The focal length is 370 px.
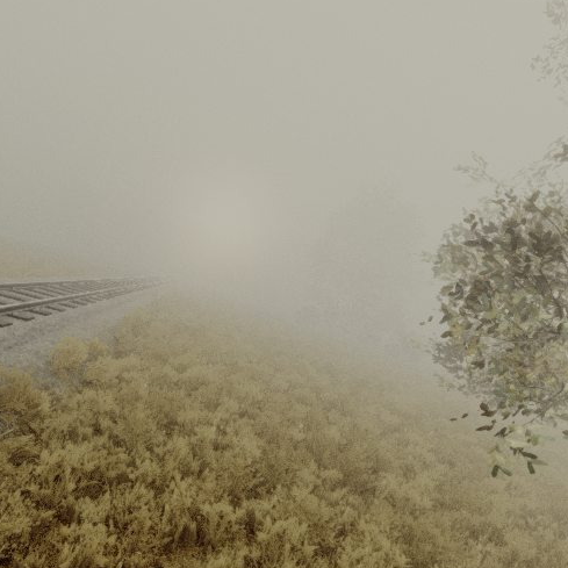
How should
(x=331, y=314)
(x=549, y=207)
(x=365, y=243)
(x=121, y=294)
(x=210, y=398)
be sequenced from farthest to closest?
(x=365, y=243)
(x=331, y=314)
(x=121, y=294)
(x=210, y=398)
(x=549, y=207)

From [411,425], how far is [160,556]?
8627mm

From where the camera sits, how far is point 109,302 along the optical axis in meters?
15.0

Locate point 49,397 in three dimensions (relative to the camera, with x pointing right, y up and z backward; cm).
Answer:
(-329, -160, -482)

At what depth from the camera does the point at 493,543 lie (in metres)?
5.63

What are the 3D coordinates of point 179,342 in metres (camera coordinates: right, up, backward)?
(-3.74, -2.12, -12.82)

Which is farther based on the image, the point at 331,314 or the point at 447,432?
the point at 331,314

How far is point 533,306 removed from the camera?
525cm

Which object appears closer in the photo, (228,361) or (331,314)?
(228,361)

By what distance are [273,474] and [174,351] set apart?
660 cm

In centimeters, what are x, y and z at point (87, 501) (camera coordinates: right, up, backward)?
(-202, -224, -348)

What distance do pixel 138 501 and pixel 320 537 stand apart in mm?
2254

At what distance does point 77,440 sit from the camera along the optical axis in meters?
4.91

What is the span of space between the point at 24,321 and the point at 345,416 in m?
8.51

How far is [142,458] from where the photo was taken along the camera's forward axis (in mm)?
4428

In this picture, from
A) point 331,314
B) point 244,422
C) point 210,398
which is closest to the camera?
point 244,422

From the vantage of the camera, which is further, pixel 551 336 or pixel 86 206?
pixel 86 206

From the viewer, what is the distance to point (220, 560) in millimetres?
3237

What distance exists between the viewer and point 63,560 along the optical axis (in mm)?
2744
